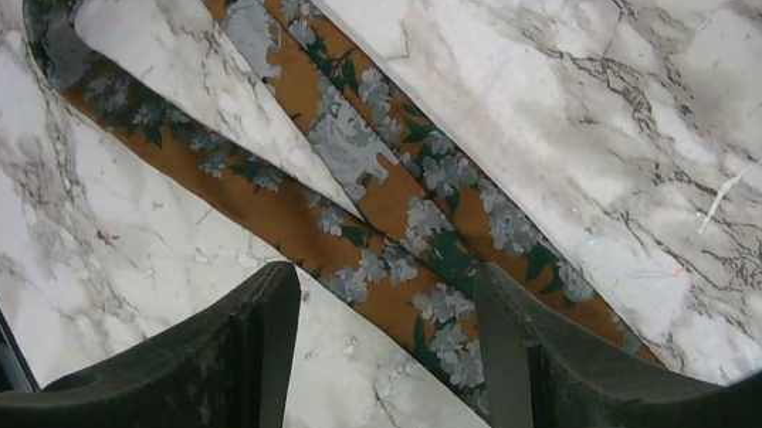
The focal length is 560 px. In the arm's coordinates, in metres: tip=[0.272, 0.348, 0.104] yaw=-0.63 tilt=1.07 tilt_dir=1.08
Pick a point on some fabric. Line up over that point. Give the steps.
Fabric: pixel (398, 262)
Going straight down, the gripper lands at: (441, 285)
Gap right in the image ≈ -0.018 m
Gap up in the image ≈ 0.010 m
Image right, in the arm's axes = (cos(yaw), sin(yaw)) = (cos(-0.63), sin(-0.63)) = (0.808, -0.589)
Image up, in the arm's axes = (-sin(yaw), cos(yaw)) = (0.589, 0.808)
Move = gap right × image right + gap up × image up = -0.018 × (0.808, -0.589) + 0.010 × (0.589, 0.808) = (-0.009, 0.019) m
Target = tip + move = (0.272, 0.348) + (-0.009, 0.019) = (0.263, 0.367) m
Length of the move = √((-0.009)² + 0.019²) = 0.021 m
Lined up before the move (within 0.02 m)? 0.021 ≥ 0.02, so no
